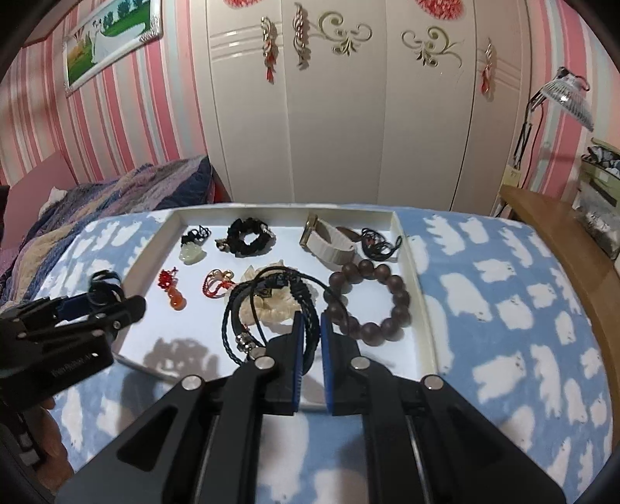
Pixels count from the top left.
depth offset point (147, 141) relative to point (304, 264) (centimeters) ... 115.1
point (245, 193) depth estimate (centimeters) ... 110.8
shallower of point (260, 131) and point (214, 374) ... point (214, 374)
